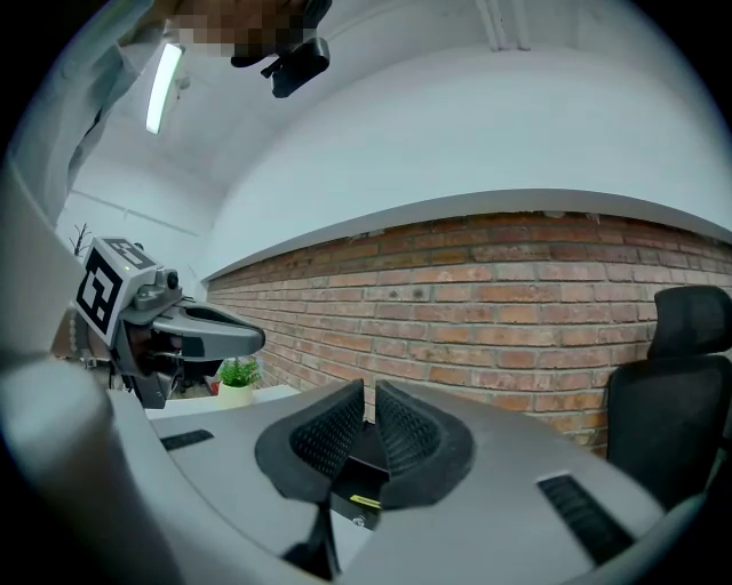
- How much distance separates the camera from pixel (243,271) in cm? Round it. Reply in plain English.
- 141 cm, roughly.
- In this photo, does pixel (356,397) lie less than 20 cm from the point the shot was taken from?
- yes
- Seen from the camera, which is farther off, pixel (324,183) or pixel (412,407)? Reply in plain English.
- Pixel (324,183) is further away.
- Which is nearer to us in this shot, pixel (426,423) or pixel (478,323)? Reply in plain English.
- Pixel (426,423) is nearer the lens.
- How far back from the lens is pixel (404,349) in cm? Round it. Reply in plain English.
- About 53 cm.
